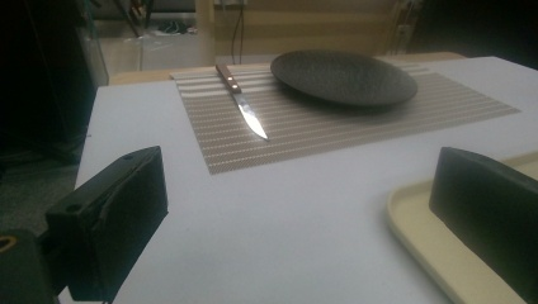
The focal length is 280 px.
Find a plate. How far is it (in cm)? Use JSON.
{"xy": [341, 76], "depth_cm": 42.8}
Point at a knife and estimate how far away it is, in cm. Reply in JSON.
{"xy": [241, 101], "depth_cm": 34.7}
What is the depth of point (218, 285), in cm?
16.3
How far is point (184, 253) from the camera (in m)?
0.179
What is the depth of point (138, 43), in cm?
263.6
